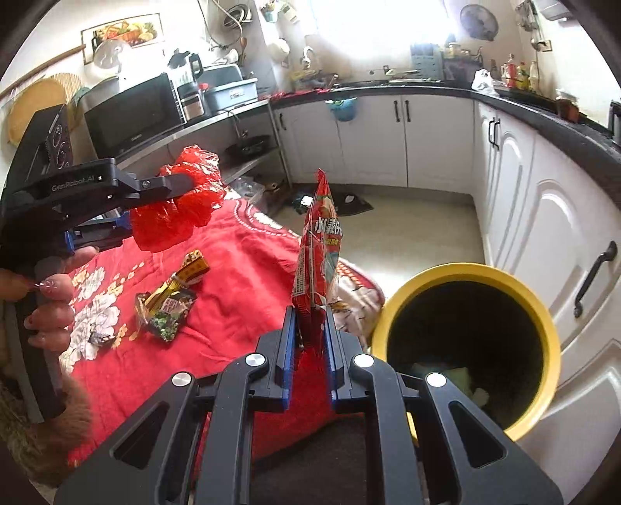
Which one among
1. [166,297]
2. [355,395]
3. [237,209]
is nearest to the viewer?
[355,395]

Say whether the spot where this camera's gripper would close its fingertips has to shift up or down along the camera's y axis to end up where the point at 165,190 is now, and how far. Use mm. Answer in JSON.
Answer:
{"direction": "up", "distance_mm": 80}

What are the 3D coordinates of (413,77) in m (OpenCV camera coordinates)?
(0.686, -1.157, 1.119)

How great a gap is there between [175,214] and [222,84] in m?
1.64

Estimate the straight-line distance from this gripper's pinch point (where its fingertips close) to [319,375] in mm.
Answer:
117

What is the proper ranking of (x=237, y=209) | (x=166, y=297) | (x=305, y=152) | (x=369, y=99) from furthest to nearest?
(x=305, y=152) → (x=369, y=99) → (x=237, y=209) → (x=166, y=297)

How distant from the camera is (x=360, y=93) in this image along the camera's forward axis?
43.13 inches

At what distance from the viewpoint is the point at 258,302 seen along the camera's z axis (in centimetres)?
26.7

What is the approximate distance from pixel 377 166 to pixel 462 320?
1.25m

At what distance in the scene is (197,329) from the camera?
252mm

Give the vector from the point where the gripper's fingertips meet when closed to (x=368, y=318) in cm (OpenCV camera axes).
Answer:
(6.5, 3.3, 12.3)

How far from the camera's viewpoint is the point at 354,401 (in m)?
0.07

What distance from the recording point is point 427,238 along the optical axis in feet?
3.69

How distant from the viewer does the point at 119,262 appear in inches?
16.92

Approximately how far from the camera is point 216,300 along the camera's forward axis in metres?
0.28

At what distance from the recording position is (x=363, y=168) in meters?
1.43

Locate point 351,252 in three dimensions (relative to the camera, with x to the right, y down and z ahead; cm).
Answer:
(21.3, -1.4, 117.9)

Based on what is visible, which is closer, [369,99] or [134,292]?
[134,292]

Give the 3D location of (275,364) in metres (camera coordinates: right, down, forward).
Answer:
(-0.012, 0.039, 0.078)

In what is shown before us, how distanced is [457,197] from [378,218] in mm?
539

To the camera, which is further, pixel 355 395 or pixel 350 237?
pixel 350 237

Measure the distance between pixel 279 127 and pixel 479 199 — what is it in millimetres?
1331

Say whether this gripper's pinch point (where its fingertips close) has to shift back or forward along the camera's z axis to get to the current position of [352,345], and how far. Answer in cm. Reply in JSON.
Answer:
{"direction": "back", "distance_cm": 3.9}

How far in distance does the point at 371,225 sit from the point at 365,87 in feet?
2.64

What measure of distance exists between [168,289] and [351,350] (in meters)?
0.29

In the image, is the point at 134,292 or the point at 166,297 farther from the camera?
the point at 134,292

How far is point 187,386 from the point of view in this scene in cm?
6.1
